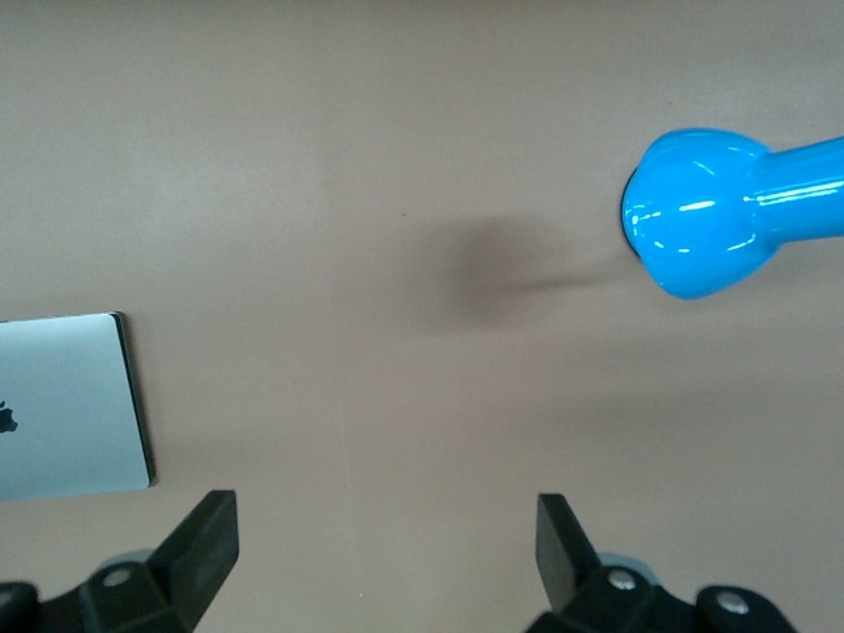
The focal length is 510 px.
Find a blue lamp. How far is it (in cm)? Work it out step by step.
Position in the image: (699, 219)
Edge pixels: (732, 132), (732, 284)
Apparent span = 284 - 132 = 152 px
Real span ≈ 9.8 cm
Distance from the camera = focal length · real span / apparent span = 510 · 9.8 / 152 = 32.9 cm
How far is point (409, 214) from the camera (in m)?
0.56
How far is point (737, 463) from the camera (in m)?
0.61
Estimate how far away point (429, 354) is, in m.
0.58
